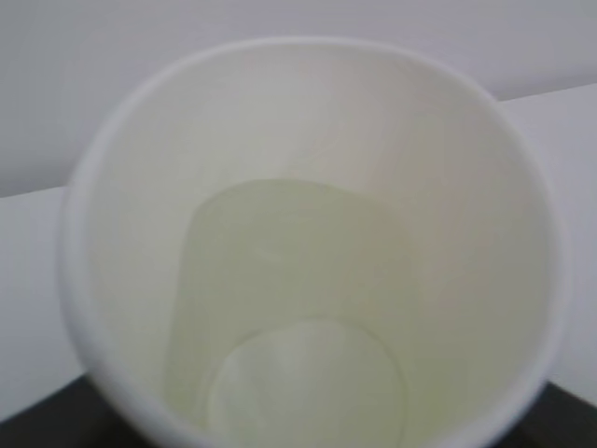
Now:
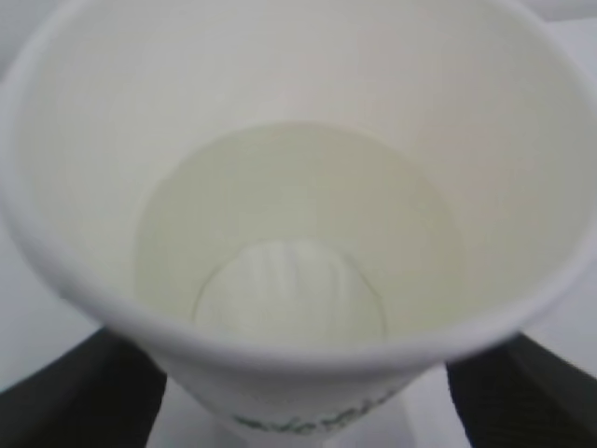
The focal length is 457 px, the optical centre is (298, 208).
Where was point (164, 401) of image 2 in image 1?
out of view
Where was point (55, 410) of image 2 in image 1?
on the gripper
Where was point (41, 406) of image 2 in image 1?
on the gripper
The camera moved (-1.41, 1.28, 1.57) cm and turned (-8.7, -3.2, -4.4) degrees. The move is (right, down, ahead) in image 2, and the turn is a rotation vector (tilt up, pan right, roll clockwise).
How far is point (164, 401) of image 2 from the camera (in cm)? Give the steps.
Same point in image 1: out of view, so can't triangulate
Estimated depth ~ 14.8 cm
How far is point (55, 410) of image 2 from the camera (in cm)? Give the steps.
Same point in image 1: it moves with the camera, so can't triangulate
Estimated depth ~ 7.0 cm
